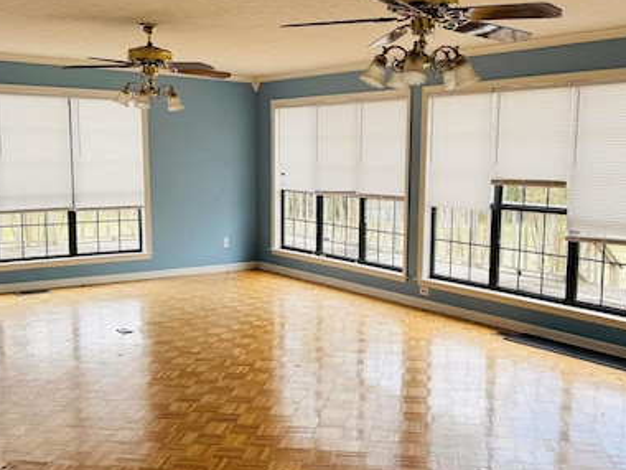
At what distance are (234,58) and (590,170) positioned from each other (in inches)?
146

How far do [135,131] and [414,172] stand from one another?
3.46m

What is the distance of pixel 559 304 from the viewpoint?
226 inches

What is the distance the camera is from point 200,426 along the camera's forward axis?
400cm

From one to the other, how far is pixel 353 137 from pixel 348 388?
3703mm

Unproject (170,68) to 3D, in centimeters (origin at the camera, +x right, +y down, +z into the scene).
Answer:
(-107, -125, 542)

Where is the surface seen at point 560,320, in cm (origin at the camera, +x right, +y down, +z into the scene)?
(203, 70, 569)

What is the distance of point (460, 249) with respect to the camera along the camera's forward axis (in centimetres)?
669

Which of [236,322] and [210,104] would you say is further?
[210,104]

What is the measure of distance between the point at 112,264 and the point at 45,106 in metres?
1.90

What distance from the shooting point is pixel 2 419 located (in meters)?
4.15

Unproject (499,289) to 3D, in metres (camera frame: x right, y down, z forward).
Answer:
(1.69, 0.49, 6.29)

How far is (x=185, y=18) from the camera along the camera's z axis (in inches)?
201

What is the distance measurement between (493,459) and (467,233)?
10.9ft

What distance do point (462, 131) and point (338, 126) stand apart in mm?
1821

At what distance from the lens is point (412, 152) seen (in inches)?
274

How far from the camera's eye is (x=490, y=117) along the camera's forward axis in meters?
6.17

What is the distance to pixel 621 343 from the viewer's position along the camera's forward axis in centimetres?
528

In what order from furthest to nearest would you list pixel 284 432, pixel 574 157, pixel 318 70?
1. pixel 318 70
2. pixel 574 157
3. pixel 284 432

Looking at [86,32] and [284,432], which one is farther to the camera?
[86,32]

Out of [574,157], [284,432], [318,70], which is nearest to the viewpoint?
[284,432]

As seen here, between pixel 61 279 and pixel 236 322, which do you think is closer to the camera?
pixel 236 322

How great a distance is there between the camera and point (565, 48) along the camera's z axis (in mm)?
5563
